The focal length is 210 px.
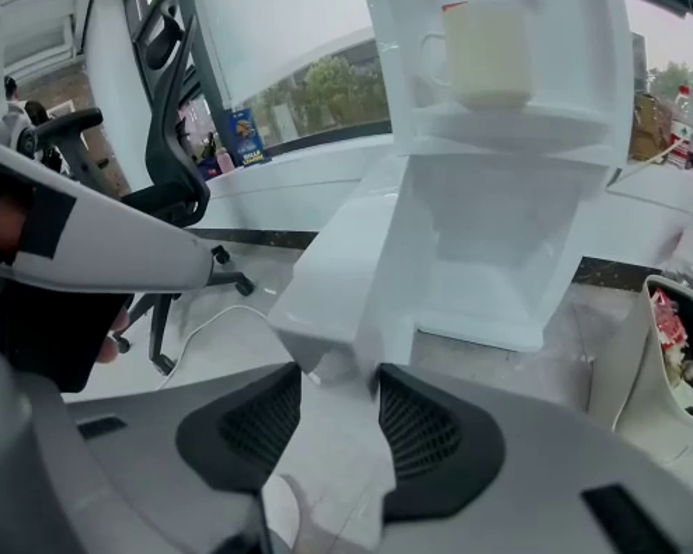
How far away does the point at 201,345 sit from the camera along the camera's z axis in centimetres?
62.0

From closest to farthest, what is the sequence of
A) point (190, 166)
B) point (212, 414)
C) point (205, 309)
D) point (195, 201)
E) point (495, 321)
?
1. point (212, 414)
2. point (495, 321)
3. point (190, 166)
4. point (195, 201)
5. point (205, 309)

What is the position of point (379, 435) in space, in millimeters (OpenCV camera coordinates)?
(62, 295, 347)

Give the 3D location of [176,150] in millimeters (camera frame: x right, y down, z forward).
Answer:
(-492, -355, 440)

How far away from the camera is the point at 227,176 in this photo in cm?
83.6

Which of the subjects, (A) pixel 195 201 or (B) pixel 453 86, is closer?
(B) pixel 453 86

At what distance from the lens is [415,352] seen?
1.495 ft

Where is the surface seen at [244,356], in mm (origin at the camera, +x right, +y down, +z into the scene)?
(-289, 234, 558)

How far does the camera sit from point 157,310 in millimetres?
575

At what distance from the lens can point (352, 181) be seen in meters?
0.600

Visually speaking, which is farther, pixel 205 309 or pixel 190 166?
pixel 205 309

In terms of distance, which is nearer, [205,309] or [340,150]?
[340,150]

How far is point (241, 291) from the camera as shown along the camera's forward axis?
2.425ft

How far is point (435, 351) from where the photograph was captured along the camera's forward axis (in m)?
0.446

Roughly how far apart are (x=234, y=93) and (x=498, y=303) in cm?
156.0

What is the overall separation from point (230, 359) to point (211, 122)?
4.911 feet

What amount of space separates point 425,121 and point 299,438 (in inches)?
22.16

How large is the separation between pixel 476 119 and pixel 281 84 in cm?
112.2

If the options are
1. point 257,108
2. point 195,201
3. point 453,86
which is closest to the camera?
point 453,86

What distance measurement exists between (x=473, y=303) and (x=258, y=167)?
2.795 feet

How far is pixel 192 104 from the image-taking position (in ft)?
3.309

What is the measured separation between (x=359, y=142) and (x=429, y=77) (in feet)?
1.653

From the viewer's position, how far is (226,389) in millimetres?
71
